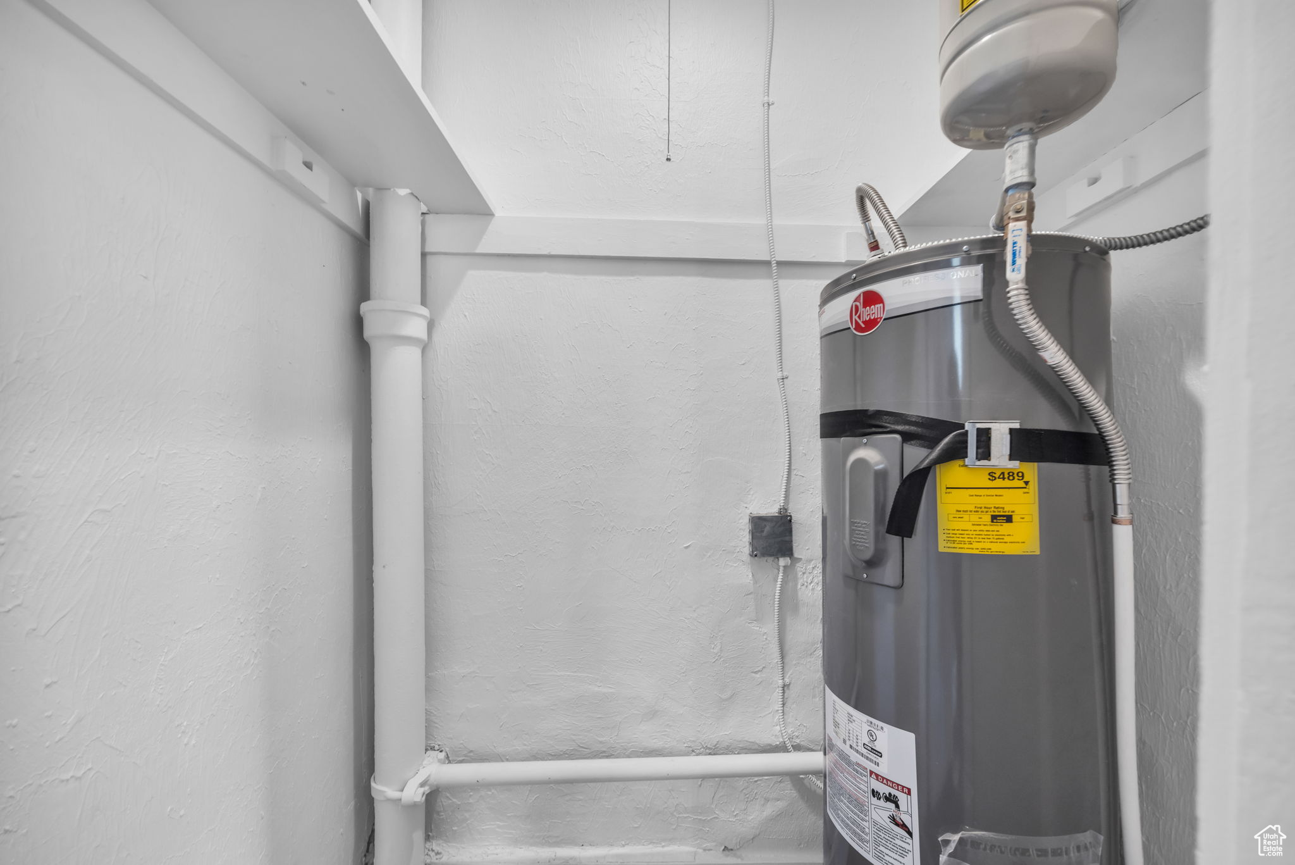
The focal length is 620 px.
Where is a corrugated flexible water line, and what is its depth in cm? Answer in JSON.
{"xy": [1154, 235], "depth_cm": 101.1}
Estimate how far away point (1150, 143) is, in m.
1.16
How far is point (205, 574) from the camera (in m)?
1.04
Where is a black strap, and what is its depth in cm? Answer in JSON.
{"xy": [951, 450], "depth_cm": 95.7}
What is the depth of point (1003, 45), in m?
0.90
